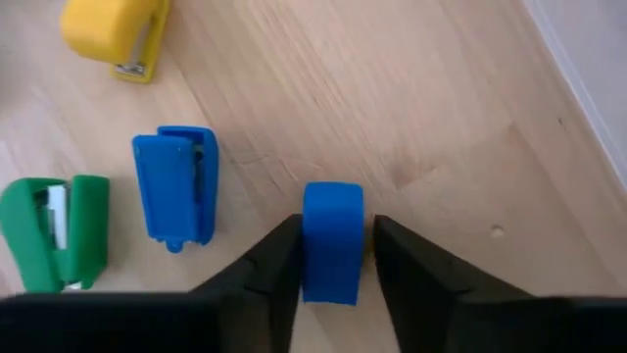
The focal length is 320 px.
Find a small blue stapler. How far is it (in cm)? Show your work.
Position in the image: (332, 240)
Endpoints: (333, 181), (333, 303)
Apparent size = 303 - 181 = 122 px
Real size: about 3.8 cm
Distance = focal length * real size / apparent size = 320 * 3.8 / 122 = 10.0 cm
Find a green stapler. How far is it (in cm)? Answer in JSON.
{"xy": [54, 234], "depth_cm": 10.3}
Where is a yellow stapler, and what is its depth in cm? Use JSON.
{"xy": [113, 35], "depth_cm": 9.6}
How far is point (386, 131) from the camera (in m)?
0.112
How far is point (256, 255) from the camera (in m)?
0.074
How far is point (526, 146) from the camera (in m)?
0.109
